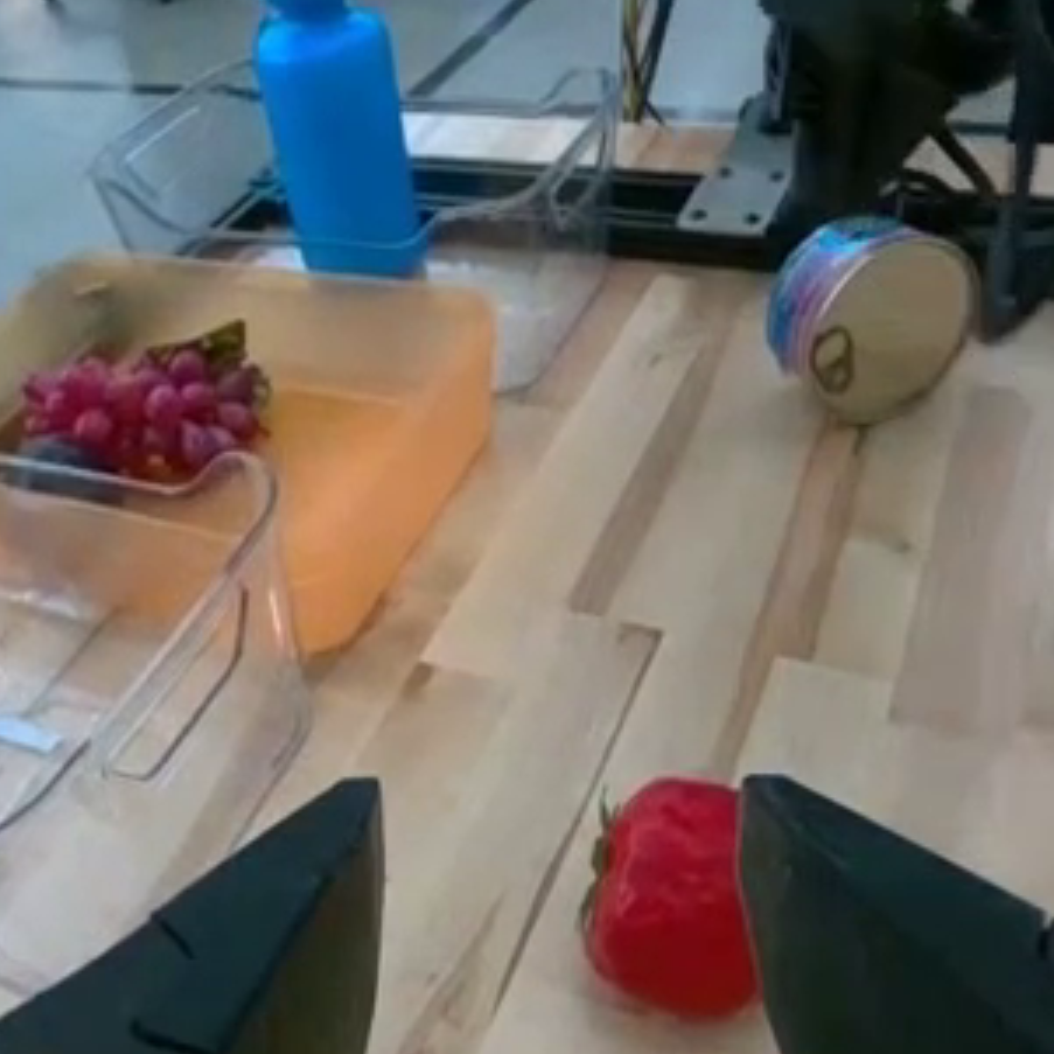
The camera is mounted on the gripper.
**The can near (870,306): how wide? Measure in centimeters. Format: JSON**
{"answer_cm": 9.0}

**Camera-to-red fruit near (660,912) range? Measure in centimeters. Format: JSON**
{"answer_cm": 30.6}

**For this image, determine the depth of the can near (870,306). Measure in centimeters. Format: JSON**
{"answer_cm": 48.5}

